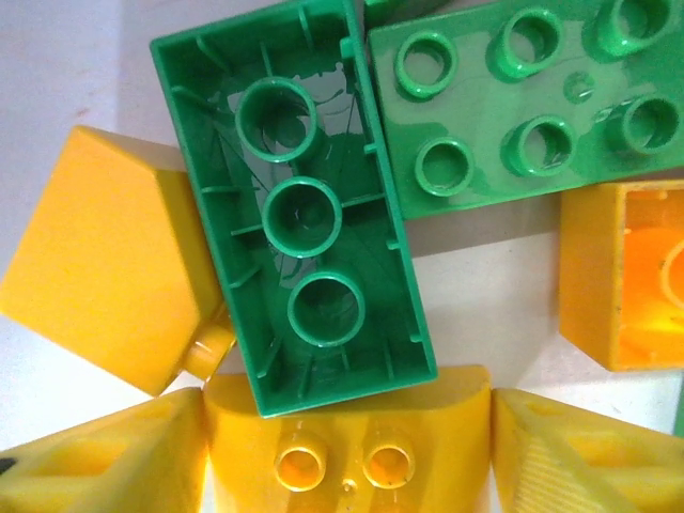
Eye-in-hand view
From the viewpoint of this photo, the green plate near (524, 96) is 6.6 cm away.
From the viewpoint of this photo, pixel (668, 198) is 6.7 cm away.
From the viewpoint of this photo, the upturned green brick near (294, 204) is 7.6 cm away.
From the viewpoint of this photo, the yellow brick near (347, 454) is 8.0 cm away.
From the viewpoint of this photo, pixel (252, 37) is 6.7 cm away.
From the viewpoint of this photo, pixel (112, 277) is 6.1 cm away.
